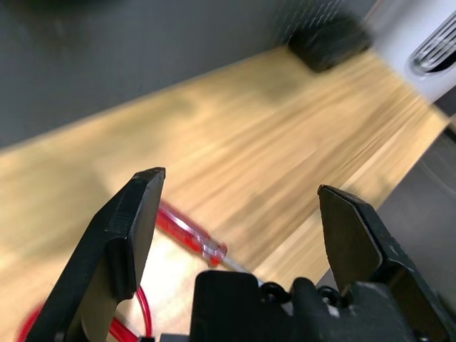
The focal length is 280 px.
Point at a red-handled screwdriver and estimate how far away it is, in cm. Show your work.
Position in the image: (173, 222)
Edge pixels: (194, 251), (208, 233)
Size in pixels = √((208 − 194)² + (251 − 233)²) = 23 px
Real size ≈ 2.2 cm
Distance = focal length × real size ÷ size in pixels = 280 × 2.2 ÷ 23 = 26.8 cm
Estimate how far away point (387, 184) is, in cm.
39.6
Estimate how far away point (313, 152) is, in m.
0.39
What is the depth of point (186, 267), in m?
0.27
